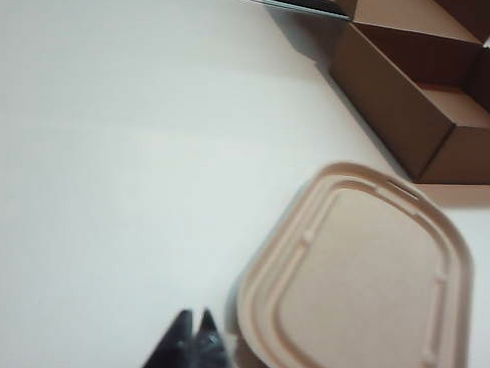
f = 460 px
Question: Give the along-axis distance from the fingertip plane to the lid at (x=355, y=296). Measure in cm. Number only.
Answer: 13.0

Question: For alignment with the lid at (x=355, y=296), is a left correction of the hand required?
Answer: No

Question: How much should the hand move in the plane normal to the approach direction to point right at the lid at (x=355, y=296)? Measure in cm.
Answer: right: 7.5 and down: 13.1

